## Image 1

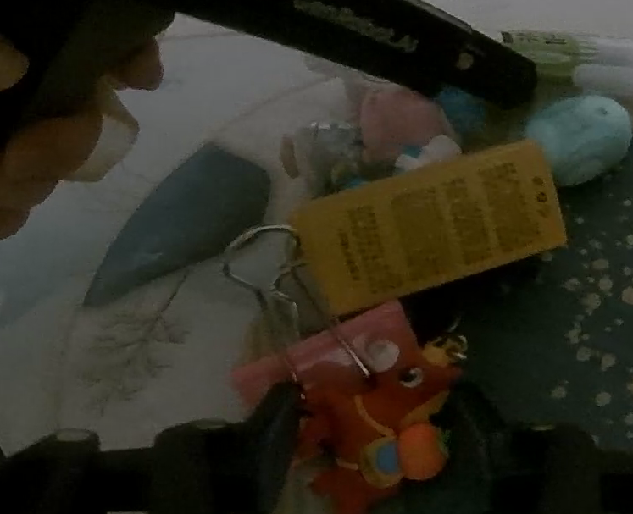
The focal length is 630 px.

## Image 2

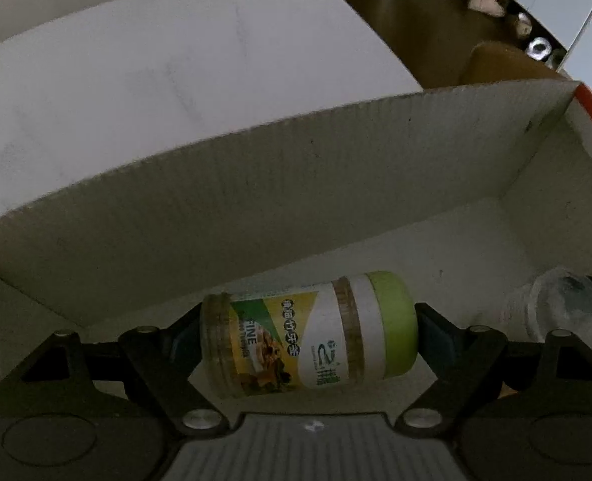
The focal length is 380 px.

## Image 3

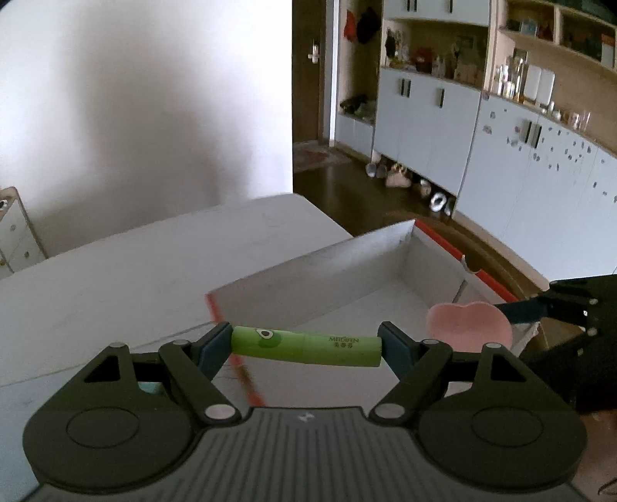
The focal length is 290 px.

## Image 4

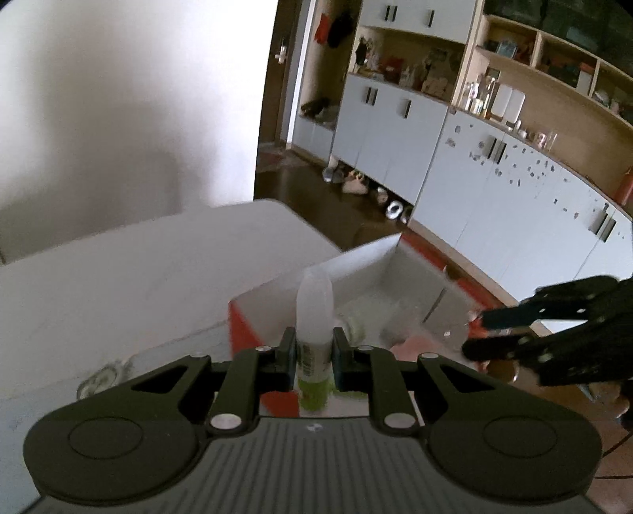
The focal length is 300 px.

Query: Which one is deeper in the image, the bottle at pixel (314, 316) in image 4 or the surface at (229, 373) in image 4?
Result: The bottle at pixel (314, 316) in image 4
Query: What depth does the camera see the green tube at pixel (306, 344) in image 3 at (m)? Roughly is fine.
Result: Approx. 0.12m
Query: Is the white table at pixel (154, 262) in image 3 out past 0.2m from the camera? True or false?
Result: True
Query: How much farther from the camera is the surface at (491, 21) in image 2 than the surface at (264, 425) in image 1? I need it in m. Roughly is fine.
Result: 1.47m
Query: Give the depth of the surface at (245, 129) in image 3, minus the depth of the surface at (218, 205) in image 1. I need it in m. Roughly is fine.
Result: 0.79m
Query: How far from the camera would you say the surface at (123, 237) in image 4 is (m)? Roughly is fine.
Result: Approx. 0.46m
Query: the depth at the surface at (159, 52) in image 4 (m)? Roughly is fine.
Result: Approx. 0.73m
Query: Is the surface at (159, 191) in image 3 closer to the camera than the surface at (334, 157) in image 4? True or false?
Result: True
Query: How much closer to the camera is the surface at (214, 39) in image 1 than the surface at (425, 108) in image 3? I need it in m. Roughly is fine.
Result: 1.44m
